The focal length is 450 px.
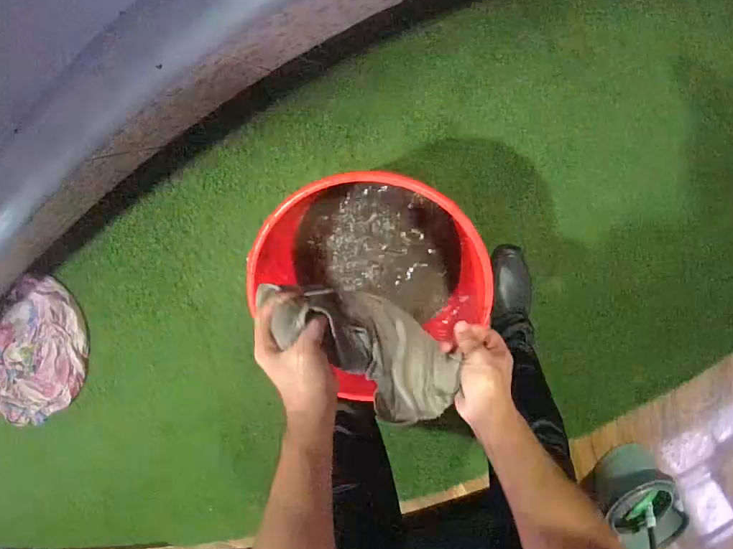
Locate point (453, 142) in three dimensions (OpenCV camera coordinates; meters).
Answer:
(0.175, -0.266, 0.856)

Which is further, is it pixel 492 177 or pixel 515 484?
pixel 492 177

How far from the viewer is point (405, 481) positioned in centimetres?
115.8

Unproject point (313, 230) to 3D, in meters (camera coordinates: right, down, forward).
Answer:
(-0.092, -0.075, 0.759)

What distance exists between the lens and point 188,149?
2.941 feet

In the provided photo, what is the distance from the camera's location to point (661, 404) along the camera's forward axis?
1.02 meters

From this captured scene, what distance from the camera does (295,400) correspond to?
1.328 feet

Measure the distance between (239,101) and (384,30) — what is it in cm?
33.0

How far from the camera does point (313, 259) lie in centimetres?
76.8

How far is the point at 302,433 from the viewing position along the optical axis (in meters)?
0.39

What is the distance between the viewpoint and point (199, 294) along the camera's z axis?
100.7cm

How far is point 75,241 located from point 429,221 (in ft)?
2.94

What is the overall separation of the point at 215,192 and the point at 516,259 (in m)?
0.67

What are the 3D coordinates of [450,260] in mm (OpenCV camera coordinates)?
(144, -24, 756)

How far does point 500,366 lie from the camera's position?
48.9 cm

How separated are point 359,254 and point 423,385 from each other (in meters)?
0.32

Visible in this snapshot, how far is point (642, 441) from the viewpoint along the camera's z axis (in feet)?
3.49

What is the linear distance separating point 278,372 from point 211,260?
0.64m

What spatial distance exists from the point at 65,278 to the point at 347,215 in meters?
0.83
